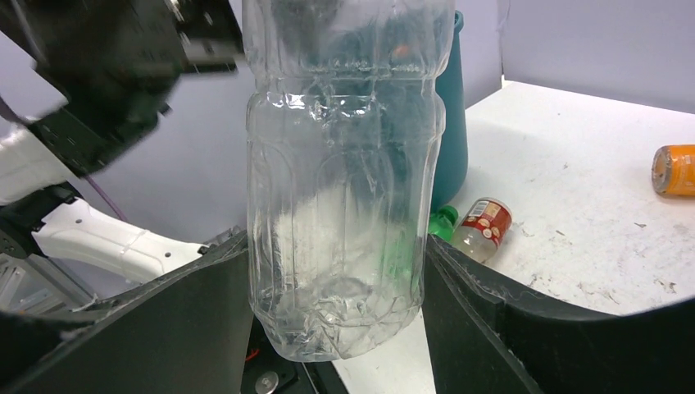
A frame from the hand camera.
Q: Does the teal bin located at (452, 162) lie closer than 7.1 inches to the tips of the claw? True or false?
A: False
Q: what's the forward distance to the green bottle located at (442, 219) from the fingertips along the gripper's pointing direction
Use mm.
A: 227 millimetres
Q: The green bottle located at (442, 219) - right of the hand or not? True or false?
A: True
